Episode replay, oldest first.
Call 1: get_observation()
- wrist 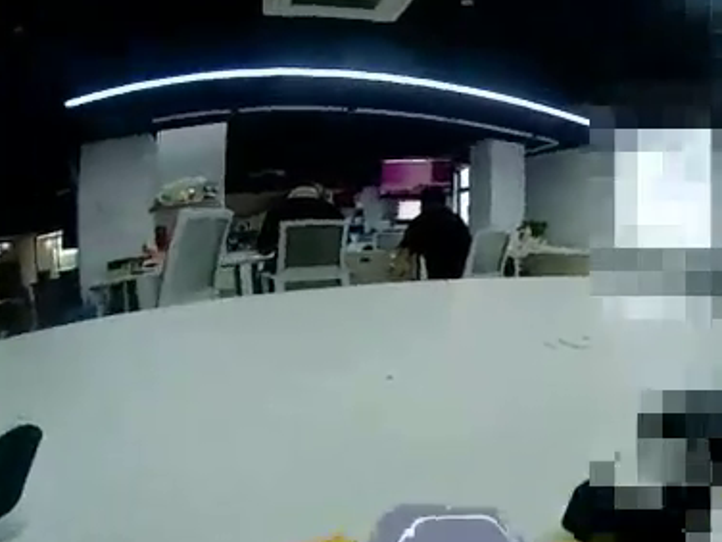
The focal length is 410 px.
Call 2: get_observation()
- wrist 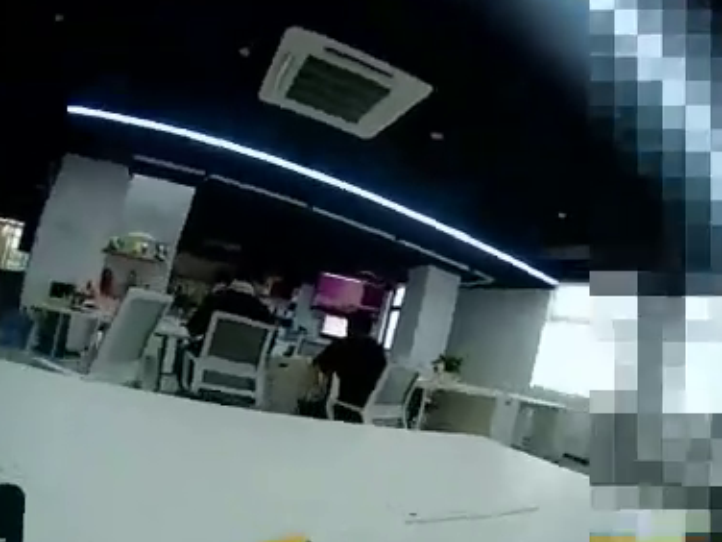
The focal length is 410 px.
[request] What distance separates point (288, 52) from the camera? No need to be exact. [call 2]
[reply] Roughly 211 centimeters
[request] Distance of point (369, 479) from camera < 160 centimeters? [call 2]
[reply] Yes
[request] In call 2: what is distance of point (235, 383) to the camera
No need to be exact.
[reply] Roughly 252 centimeters
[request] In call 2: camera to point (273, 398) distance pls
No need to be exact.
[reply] Roughly 292 centimeters
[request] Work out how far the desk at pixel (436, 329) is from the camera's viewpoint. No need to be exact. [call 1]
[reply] Roughly 49 centimeters
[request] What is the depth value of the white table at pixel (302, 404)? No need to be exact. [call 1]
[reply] Roughly 28 centimeters
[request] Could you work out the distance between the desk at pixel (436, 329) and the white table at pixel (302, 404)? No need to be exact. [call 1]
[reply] Roughly 25 centimeters
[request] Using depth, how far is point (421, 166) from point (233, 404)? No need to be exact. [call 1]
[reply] Roughly 308 centimeters
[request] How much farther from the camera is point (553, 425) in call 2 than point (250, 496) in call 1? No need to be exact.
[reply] 410 centimeters
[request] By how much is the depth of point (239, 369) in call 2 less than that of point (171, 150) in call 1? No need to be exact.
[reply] 103 centimeters
